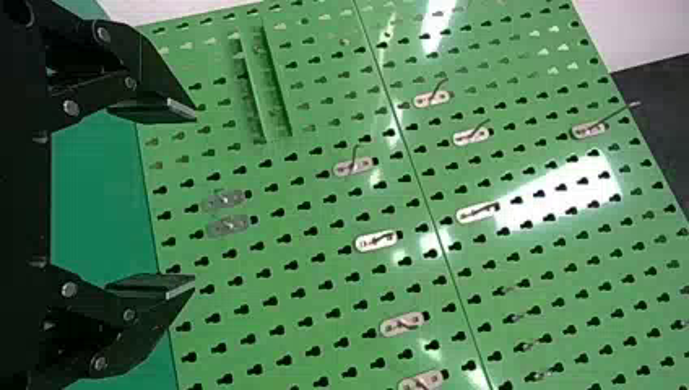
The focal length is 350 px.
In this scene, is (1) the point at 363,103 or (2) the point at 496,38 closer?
(1) the point at 363,103

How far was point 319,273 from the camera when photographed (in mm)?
607

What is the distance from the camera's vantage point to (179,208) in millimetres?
626

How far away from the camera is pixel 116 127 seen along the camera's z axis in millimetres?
576

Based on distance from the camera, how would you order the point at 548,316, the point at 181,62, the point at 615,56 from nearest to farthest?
1. the point at 548,316
2. the point at 181,62
3. the point at 615,56

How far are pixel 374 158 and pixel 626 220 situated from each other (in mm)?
504

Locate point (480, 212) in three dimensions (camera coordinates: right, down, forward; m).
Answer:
(0.255, 0.027, 0.654)

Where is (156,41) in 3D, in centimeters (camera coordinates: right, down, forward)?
(-38.2, -31.9, 71.2)

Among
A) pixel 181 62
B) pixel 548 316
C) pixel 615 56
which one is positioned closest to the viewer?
pixel 548 316

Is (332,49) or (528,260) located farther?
(332,49)

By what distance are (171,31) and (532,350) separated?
36.05 inches

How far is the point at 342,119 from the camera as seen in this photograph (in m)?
0.69

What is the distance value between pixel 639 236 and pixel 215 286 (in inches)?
30.85

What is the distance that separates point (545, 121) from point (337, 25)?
0.47m

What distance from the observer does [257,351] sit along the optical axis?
56.9cm

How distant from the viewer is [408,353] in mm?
603

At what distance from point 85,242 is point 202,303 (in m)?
0.22

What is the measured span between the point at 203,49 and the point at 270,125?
221 mm

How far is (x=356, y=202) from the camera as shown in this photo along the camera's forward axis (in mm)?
645

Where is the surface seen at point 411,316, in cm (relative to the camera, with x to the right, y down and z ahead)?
(11.7, 20.2, 59.7)

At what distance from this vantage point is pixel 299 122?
68.1 cm

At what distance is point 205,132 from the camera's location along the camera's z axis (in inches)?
26.62
